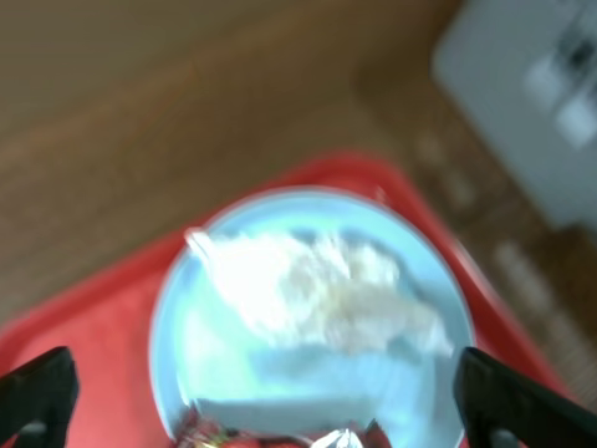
### Q: distance between the point at 300,108 and the point at 213,324? (Unit: centimetres)
Close to 16.9 centimeters.

### Of the point at 56,401 and the point at 156,240, which lies nearer to the camera?
The point at 56,401, it seems.

### Please tell me the depth of the point at 102,85 as seen from the camera. (Unit: centimetres)
The depth is 29.4 centimeters.

### Which sits further from the lens, the point at 213,324 or the point at 317,141?
I think the point at 317,141.

### Can you measure the point at 575,322 to the point at 102,85? (Unit: centimetres)
About 36.9 centimeters apart.

### Let me know the depth of the point at 575,322. (Unit: centimetres)
I'd estimate 27.2 centimeters.

### In the actual world, the point at 317,141 is how far from the point at 156,240? (Unit: centimetres)
The distance is about 13.5 centimeters.

### What distance is the point at 300,108 from the camera at? (Unit: centimetres)
I'd estimate 30.5 centimeters.

